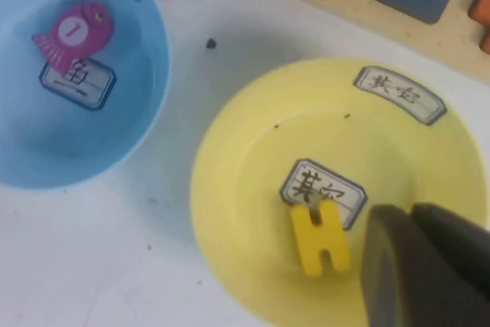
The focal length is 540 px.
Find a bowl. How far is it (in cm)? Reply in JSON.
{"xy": [229, 143], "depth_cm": 24.6}
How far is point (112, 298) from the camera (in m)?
0.28
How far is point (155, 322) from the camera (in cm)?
27.4
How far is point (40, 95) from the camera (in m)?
0.28
